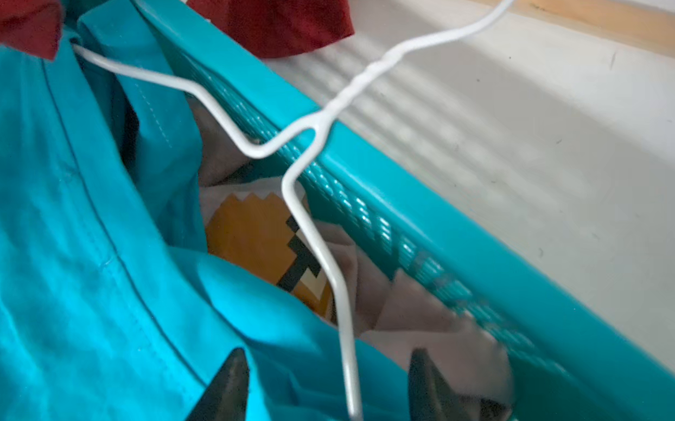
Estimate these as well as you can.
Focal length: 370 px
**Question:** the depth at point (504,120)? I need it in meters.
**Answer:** About 0.200 m.

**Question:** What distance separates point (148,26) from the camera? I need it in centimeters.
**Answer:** It's 14.4 cm away.

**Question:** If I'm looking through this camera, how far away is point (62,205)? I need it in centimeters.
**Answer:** Close to 12.1 cm.

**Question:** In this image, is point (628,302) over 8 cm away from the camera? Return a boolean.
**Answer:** true

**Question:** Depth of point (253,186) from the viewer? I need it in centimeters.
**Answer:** That's 17.9 cm.

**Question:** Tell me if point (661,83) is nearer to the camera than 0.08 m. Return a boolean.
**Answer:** false

